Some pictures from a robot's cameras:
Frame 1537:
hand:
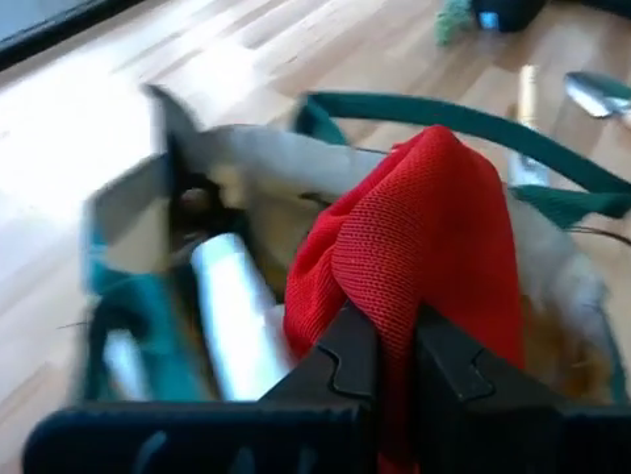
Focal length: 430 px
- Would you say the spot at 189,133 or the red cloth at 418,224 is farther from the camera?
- My answer is the spot at 189,133.
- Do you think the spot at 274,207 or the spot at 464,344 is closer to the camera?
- The spot at 464,344 is nearer the lens.
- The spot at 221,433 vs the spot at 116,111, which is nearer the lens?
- The spot at 221,433.
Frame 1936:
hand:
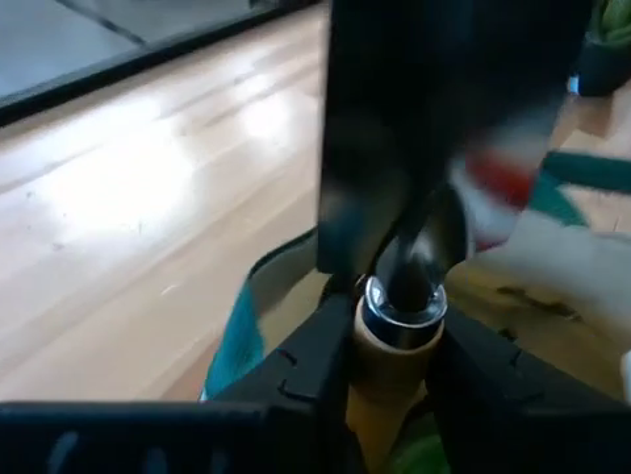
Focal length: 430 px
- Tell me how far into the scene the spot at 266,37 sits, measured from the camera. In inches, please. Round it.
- It's 21 in away.
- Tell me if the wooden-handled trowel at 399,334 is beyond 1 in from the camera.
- yes
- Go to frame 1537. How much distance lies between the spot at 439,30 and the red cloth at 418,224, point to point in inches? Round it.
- It's about 19 in.
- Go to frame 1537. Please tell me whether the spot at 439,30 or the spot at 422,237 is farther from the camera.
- The spot at 439,30, by depth.
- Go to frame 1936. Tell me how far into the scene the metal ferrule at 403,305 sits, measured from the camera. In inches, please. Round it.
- Maybe 3 in.
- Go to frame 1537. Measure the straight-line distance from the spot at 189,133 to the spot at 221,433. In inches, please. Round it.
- It's about 7 in.
